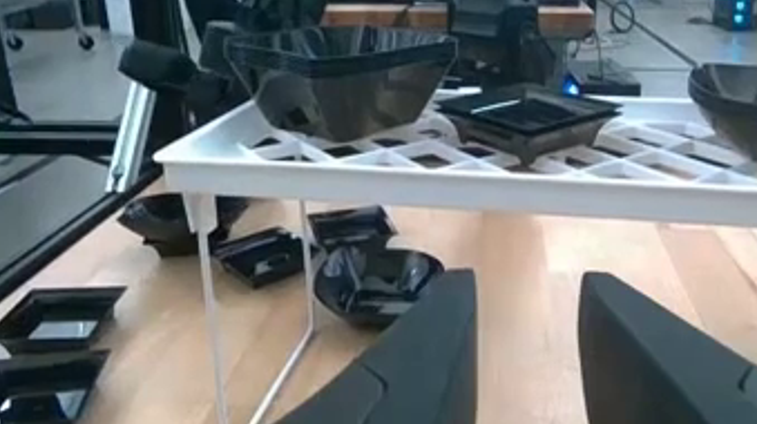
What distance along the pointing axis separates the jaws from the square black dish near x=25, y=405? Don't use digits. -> twenty-one centimetres
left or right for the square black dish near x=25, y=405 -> left
